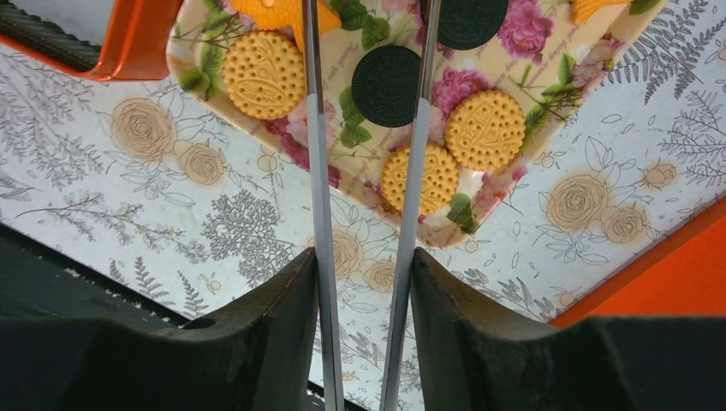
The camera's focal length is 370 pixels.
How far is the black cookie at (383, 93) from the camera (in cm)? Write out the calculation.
Physical size ≈ 4.3 cm
Edge pixels: (380, 124), (389, 44)
Apparent size = sqrt((389 - 380)^2 + (124 - 44)^2) = 81 px
Depth = focal length * physical size / apparent size = 370 * 4.3 / 81 = 19.6 cm
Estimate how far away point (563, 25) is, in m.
0.21
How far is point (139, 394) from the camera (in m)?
0.04
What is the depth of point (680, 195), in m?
0.25
